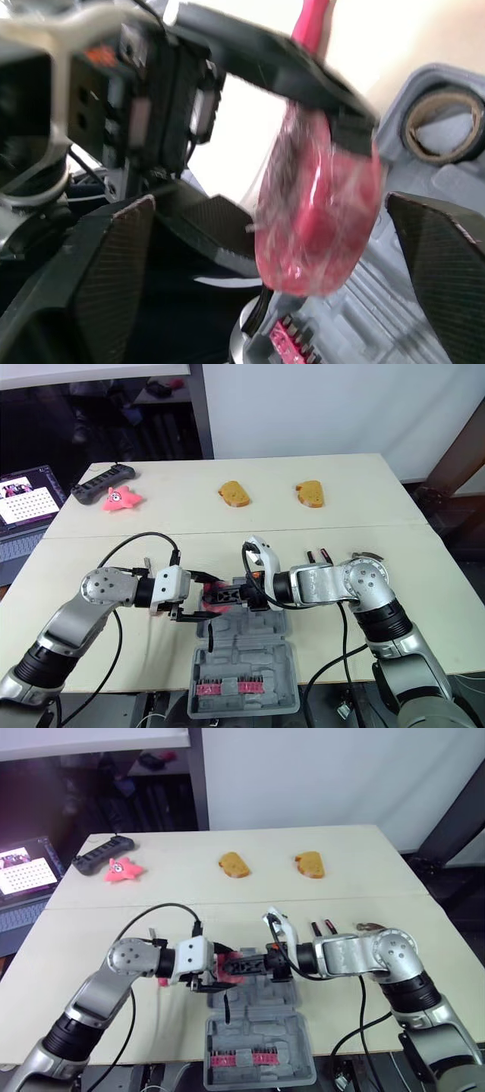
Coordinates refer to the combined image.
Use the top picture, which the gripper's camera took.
- What depth would a depth sensor at the camera report for pixel (323, 323)?
A. 956 millimetres
B. 233 millimetres
C. 472 millimetres
- B. 233 millimetres
- What's the distance from my viewpoint to the tape measure seen at (314, 204)?
A. 84 millimetres
B. 121 millimetres
- A. 84 millimetres
- Estimate the camera's range to the red-handled screwdriver seen at (314, 12).
A. 512 millimetres
B. 271 millimetres
- B. 271 millimetres
- Answer this for the image: pixel (115, 104) closer to the camera than the tape roll seen at (445, 125)?
A. No
B. Yes
- B. Yes
